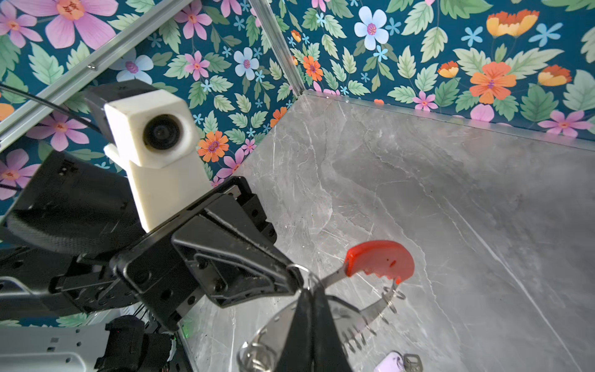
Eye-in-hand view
the surface at <84, 211>–the surface at <180, 79> distance: 0.539 m
camera depth of the surface at <84, 211>: 0.154 m
camera proximity the surface at <329, 96> vs the surface at <142, 17>: the surface at <142, 17>
range to the surface at <502, 50>: 0.362 m
sensor-to-surface at <316, 219> distance: 0.482 m
more distant: the surface at <343, 225> or the surface at <180, 79>: the surface at <180, 79>
